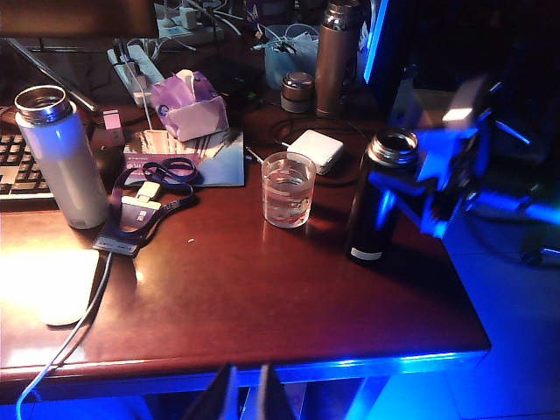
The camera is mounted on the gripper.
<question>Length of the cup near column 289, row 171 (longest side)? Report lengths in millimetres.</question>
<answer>114 millimetres</answer>
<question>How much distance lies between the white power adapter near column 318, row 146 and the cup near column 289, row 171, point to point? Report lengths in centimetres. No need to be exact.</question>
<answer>15 centimetres</answer>
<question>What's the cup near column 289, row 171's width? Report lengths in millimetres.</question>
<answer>73 millimetres</answer>
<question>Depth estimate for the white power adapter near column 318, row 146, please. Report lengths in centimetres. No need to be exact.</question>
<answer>72 centimetres</answer>
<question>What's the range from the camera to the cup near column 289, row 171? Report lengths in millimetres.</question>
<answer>586 millimetres</answer>
